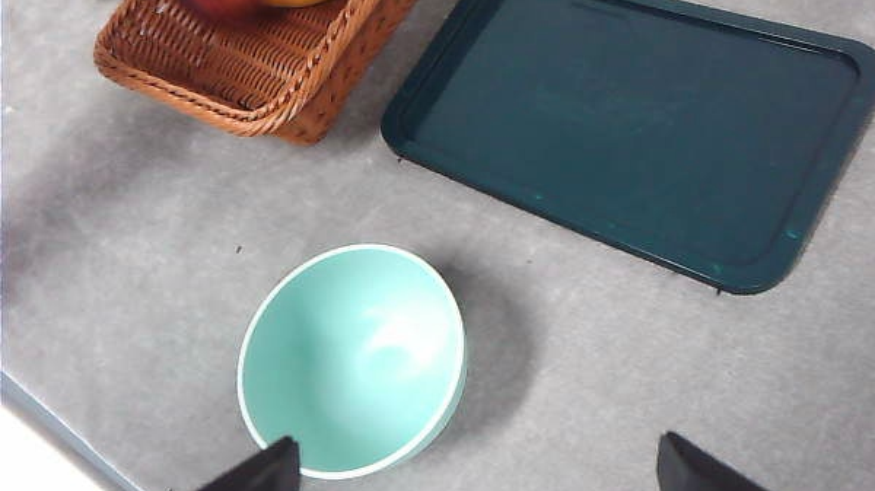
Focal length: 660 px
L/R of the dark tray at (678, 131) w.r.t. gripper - Right.
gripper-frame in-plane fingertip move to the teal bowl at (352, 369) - Left: 74 mm, down: 104 mm.
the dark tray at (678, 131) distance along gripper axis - 285 mm.
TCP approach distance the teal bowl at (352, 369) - 237 mm.
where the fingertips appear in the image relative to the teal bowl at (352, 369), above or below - Below.
